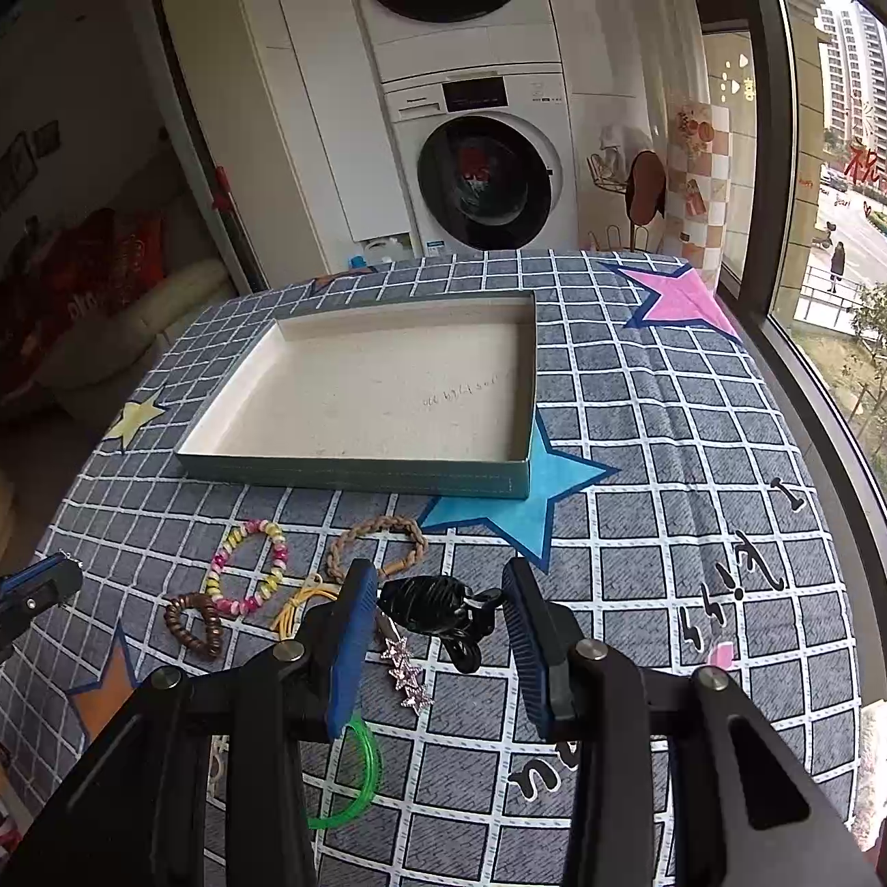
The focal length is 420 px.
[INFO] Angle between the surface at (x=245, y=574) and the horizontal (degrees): 0°
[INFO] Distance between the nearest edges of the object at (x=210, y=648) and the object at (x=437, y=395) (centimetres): 10 centimeters
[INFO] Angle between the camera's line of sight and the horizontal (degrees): 46°
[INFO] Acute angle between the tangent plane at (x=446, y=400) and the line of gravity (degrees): 90°
